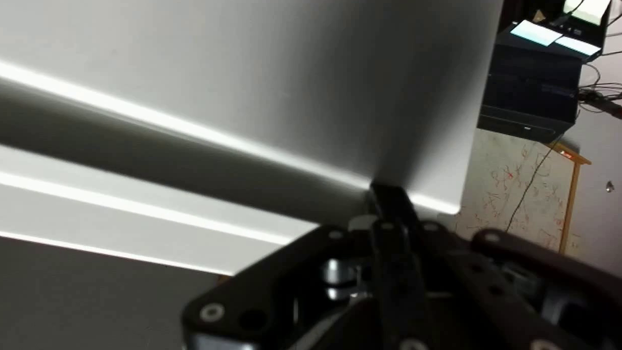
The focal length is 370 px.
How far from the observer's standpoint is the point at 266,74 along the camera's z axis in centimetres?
14.8

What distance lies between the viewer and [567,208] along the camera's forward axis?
197.3 cm

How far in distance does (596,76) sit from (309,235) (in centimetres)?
183.3

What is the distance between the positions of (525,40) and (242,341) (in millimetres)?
776

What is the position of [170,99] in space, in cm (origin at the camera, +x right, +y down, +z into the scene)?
(-5.3, -2.8, 14.1)

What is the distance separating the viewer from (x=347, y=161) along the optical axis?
0.162 meters

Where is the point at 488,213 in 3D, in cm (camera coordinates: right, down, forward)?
(80.4, 17.5, 167.5)

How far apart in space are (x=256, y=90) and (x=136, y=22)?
0.048m

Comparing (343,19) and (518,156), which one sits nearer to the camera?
(343,19)

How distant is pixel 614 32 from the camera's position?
1211mm

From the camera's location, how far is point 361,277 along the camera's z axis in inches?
4.88

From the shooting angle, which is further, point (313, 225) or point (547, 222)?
point (547, 222)

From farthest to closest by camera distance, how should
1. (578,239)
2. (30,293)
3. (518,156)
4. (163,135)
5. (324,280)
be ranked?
(578,239) > (518,156) > (30,293) > (163,135) > (324,280)

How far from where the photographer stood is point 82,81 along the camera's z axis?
0.435 ft

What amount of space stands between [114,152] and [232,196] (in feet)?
0.151

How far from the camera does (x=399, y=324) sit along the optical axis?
7.3 cm

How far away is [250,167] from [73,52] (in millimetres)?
74

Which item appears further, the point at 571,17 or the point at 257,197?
the point at 571,17

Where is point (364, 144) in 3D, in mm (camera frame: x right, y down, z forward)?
(24, -13, 163)

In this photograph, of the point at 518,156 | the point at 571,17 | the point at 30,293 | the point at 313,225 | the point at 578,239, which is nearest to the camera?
the point at 313,225

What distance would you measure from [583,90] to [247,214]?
193.6 centimetres

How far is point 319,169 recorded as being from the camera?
160 millimetres

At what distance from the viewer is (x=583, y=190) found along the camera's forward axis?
203.4 cm
